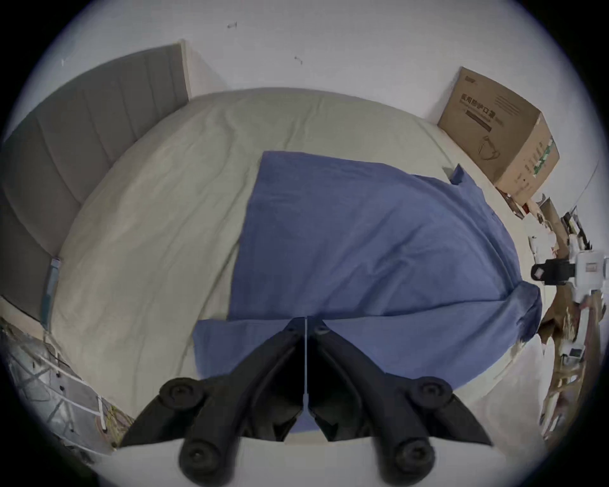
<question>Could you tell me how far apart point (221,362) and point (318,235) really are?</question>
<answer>I'd say 17.3 cm.</answer>
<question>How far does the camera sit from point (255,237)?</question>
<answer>Looks like 20.4 cm.</answer>
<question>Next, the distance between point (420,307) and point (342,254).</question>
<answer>Looks like 11.7 cm.</answer>
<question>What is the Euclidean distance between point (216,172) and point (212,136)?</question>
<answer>Approximately 16.1 cm.</answer>
